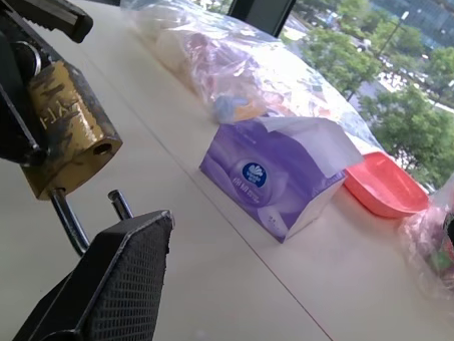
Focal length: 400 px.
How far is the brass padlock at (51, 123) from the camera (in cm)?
10.3
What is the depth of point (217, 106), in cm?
48.3
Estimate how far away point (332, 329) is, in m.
0.307
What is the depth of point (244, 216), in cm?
37.5
